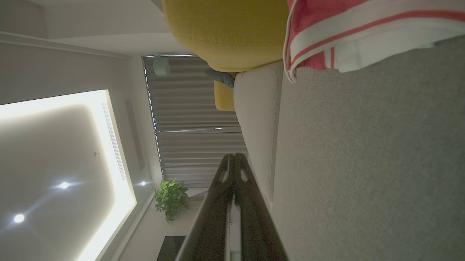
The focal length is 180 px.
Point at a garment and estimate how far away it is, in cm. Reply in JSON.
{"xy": [346, 33], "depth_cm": 13.5}
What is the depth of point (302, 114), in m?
0.26
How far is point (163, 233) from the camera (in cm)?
316.6
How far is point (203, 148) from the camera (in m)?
4.11
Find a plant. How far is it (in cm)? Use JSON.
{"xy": [172, 195], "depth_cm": 354.2}
